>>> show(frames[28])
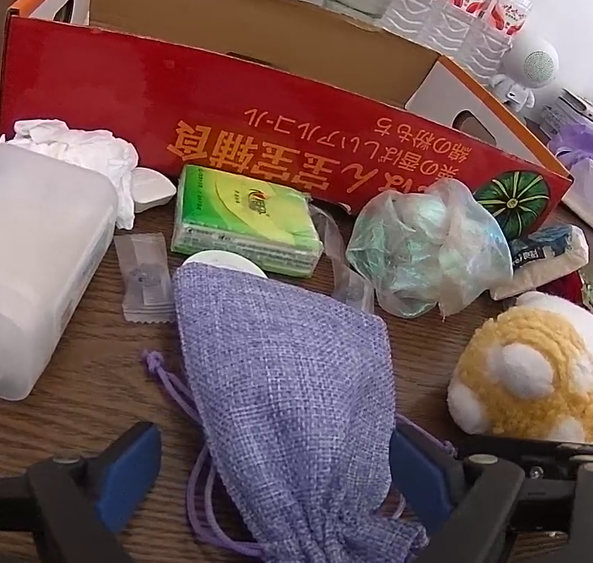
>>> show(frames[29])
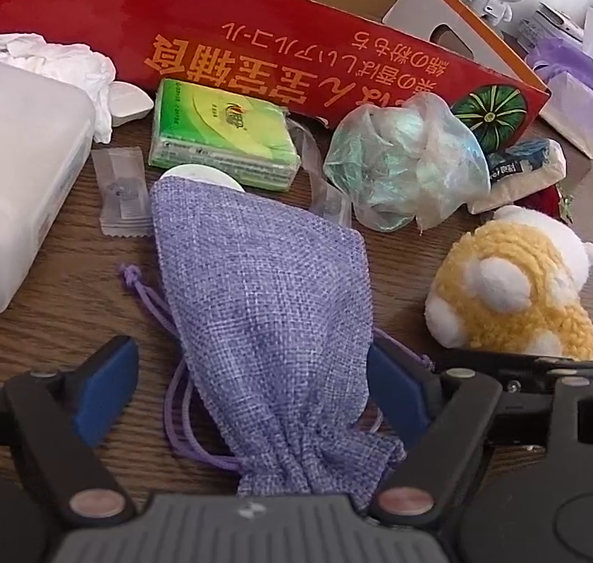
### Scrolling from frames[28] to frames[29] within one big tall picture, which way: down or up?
Down.

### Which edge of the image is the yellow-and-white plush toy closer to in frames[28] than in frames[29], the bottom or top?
Bottom.

